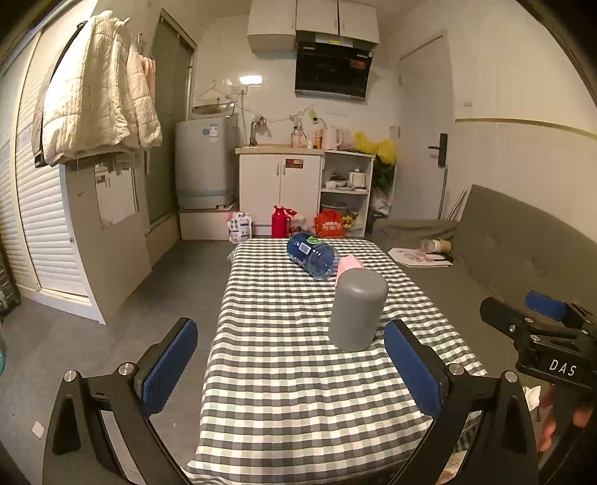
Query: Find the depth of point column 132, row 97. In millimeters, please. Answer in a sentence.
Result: From where the picture was taken, point column 132, row 97 is about 693 millimeters away.
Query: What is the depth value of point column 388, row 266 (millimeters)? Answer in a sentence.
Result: Along the camera's viewing axis, point column 388, row 266 is 531 millimeters out.
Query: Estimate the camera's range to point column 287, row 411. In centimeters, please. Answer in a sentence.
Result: The camera is separated from point column 287, row 411 by 21.0 centimeters.
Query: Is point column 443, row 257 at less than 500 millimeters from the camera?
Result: No.
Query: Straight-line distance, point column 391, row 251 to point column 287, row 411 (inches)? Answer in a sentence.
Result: The straight-line distance between point column 391, row 251 and point column 287, row 411 is 41.8 inches.
